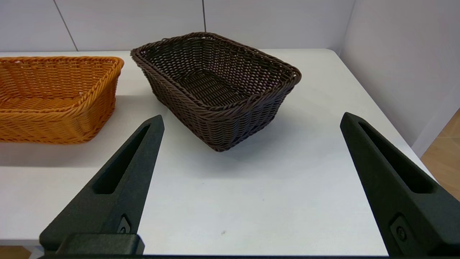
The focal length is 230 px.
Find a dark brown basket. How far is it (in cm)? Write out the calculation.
Position in the image: (222, 85)
Endpoints: (176, 116), (236, 42)
Size in pixels = √((236 - 176)² + (116 - 42)²) = 95 px
Real size ≈ 19.6 cm
Distance from the camera = focal length · real size / size in pixels = 230 · 19.6 / 95 = 47.5 cm
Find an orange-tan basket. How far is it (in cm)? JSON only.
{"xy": [58, 88], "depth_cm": 48.7}
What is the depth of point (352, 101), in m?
0.490
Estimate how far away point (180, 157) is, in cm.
38.1
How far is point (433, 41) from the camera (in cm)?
36.7
